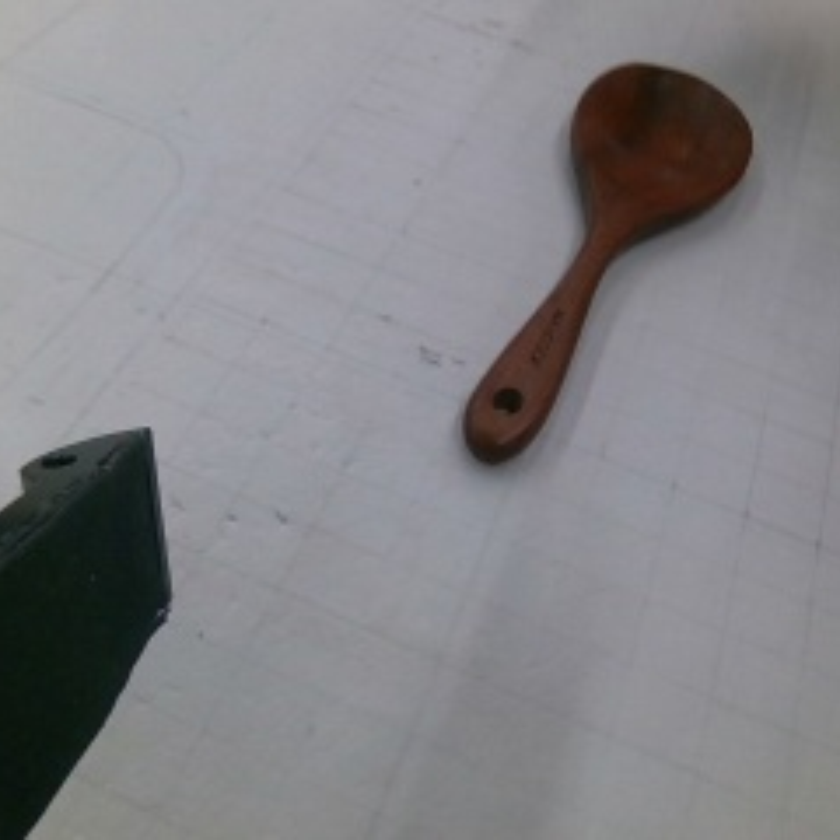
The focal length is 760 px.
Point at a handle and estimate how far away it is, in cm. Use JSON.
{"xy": [509, 404], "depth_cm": 23.8}
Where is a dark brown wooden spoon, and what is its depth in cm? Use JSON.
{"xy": [659, 131], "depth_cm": 31.0}
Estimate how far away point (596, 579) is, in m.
0.218
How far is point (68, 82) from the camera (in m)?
0.303
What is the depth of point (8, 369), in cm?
23.1
